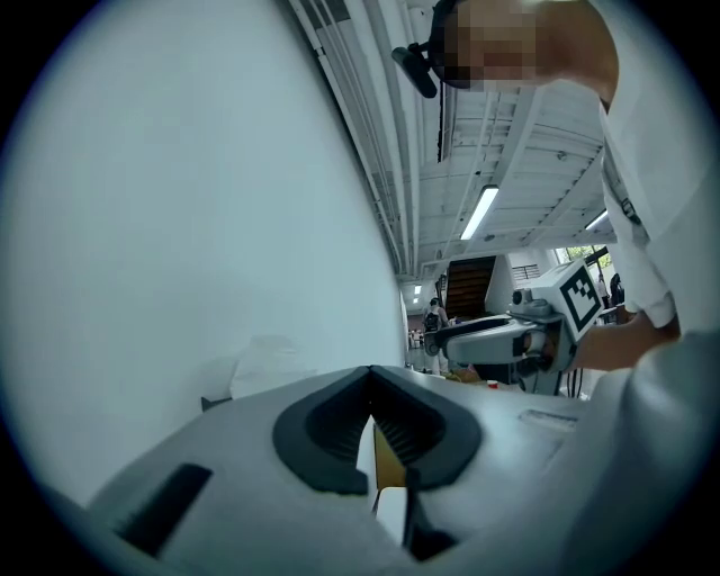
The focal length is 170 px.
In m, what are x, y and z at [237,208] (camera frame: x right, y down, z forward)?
(-0.229, -0.145, 0.257)

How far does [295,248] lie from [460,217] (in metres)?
2.93

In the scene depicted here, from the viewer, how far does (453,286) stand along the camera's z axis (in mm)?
4270

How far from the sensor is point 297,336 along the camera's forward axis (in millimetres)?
395

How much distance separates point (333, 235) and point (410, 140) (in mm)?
1112

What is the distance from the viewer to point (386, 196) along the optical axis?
1.80m

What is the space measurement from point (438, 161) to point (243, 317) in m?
1.93

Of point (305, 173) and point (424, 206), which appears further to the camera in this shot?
point (424, 206)

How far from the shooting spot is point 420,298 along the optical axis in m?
5.28

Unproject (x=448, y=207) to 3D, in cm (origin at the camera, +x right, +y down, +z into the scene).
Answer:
(131.7, -121.2, 229.0)

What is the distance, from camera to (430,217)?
2541mm

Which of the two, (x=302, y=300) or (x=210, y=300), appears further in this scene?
(x=302, y=300)

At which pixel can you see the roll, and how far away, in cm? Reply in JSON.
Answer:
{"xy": [264, 359], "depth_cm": 25.6}

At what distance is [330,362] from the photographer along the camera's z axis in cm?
53.3

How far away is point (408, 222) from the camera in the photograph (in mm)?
2235

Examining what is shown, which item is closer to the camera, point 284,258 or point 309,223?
point 284,258

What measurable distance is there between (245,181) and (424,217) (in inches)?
108.64

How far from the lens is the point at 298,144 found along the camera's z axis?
1.521 feet
